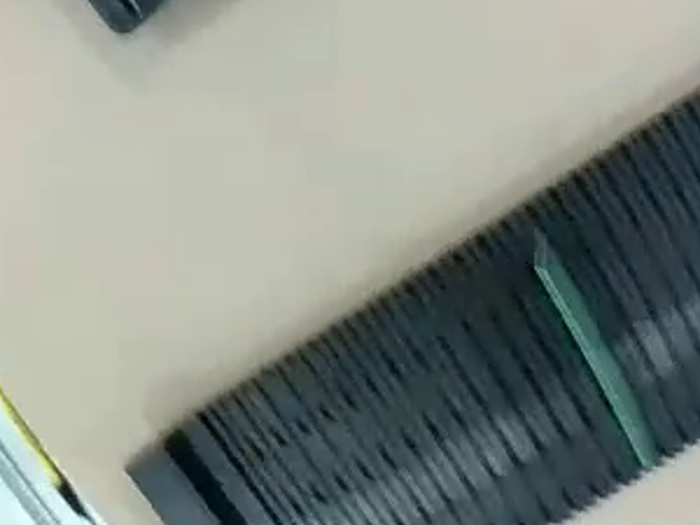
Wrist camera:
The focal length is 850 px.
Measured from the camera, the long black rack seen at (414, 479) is 48.6 cm away.
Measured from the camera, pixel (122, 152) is 48.3 cm away.
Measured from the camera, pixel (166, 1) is 44.5 cm away.
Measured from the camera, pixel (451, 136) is 47.7 cm away.
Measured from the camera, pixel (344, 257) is 49.0 cm away.
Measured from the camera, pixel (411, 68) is 47.1 cm away.
